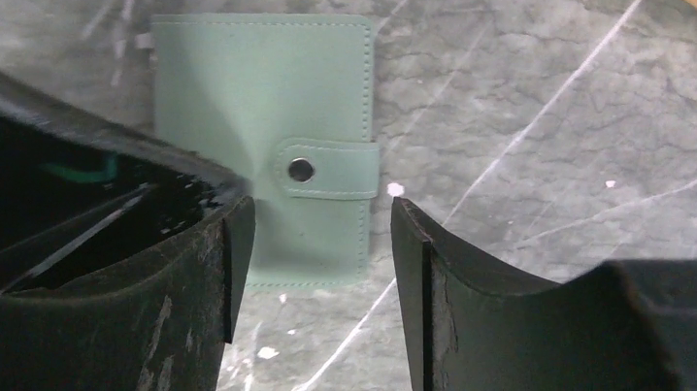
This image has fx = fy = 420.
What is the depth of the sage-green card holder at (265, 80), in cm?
16.2
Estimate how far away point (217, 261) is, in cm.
10.7
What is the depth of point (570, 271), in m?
0.20
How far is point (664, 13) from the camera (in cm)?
17.1
